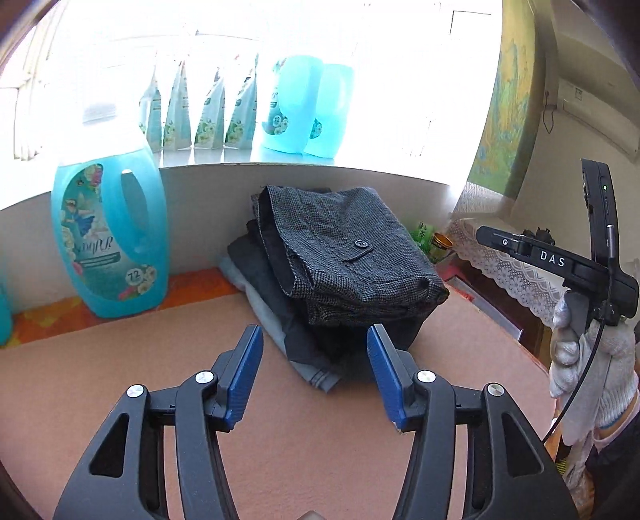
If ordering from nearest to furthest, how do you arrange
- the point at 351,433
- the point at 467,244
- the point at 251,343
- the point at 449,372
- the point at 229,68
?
the point at 251,343, the point at 351,433, the point at 449,372, the point at 229,68, the point at 467,244

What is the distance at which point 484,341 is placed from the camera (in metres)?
0.366

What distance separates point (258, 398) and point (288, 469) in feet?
0.280

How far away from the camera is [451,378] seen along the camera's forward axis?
289 millimetres

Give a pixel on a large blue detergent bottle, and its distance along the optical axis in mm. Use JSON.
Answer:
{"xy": [108, 236], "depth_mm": 215}

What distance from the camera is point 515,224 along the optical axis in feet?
4.965

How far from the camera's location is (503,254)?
2.399 feet

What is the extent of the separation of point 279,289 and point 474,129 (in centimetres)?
85.8

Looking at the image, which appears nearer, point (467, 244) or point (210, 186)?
point (210, 186)

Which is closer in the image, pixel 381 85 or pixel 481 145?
pixel 381 85

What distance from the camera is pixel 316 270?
22.6cm

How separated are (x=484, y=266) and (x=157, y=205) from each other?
1030mm

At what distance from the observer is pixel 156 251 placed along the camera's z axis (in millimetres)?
278

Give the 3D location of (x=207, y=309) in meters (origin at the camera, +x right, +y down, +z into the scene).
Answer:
(-0.151, 0.059, 0.319)

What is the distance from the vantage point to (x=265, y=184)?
1.266ft

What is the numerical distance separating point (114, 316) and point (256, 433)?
0.825 ft

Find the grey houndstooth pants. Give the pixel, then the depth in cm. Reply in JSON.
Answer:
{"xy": [344, 256], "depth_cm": 28.4}

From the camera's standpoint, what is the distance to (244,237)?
37.8 cm

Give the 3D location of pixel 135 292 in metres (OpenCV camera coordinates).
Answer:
(-0.244, 0.034, 0.269)
